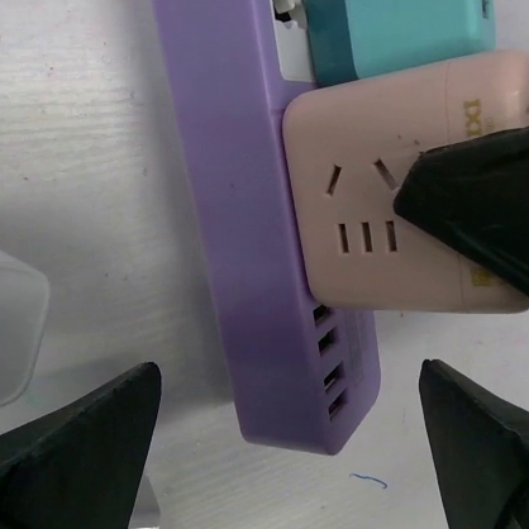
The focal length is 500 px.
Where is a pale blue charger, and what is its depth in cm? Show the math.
Position in the image: (373, 28)
Endpoints: (309, 33), (494, 22)
Size in the image = √((494 − 309)² + (33 − 22)²) = 185 px
True size ≈ 4.6 cm
Depth = focal length × true size / size in the image = 500 × 4.6 / 185 = 12.4 cm
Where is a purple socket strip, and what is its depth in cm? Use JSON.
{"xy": [303, 361], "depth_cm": 13.8}
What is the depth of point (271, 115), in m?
0.121
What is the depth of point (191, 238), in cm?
16.8
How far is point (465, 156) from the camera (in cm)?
9.3
